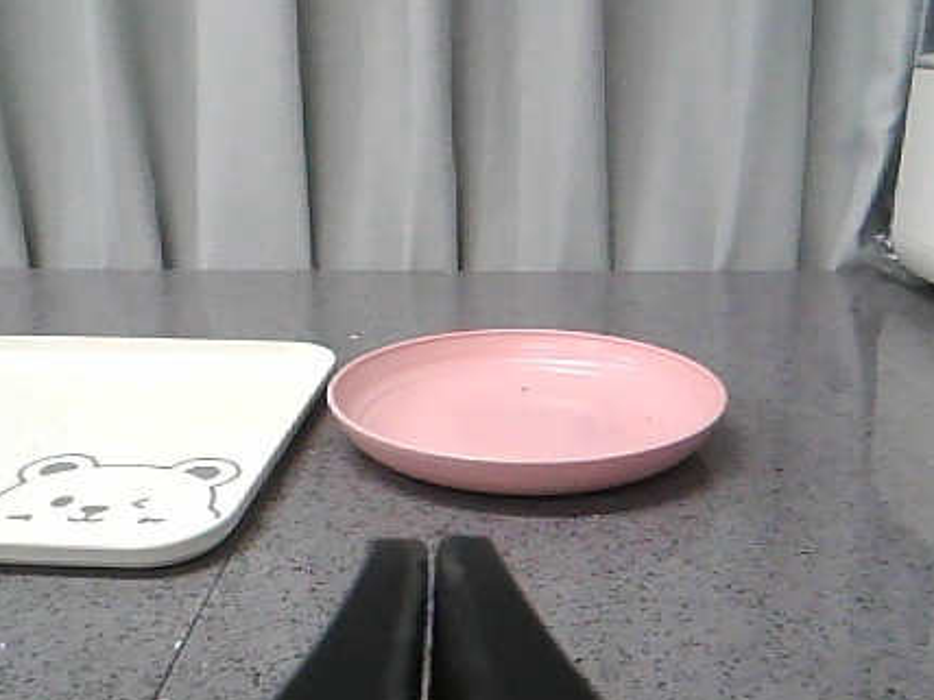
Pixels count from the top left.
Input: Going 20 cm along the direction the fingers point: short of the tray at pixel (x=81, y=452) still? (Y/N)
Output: Y
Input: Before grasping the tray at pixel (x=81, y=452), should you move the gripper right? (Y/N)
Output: N
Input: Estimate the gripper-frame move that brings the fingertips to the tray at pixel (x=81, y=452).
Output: 16.9 cm left, then 16.8 cm down, then 38.0 cm forward
